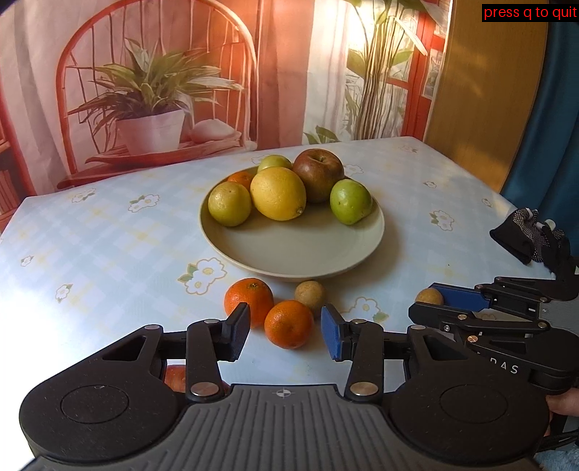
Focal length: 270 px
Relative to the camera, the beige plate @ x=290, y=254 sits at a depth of 264 millimetres.
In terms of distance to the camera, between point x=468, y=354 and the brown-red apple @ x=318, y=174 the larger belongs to the brown-red apple @ x=318, y=174.
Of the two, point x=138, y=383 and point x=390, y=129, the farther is point x=390, y=129.
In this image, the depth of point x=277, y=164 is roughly 310 millimetres.
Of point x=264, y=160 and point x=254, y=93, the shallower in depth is point x=264, y=160.
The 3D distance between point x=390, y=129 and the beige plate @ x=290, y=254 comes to 546 millimetres.
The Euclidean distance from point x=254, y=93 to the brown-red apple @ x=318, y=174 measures 309 millimetres.
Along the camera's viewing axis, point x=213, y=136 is 504 millimetres out.
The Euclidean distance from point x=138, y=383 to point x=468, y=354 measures 97 millimetres.
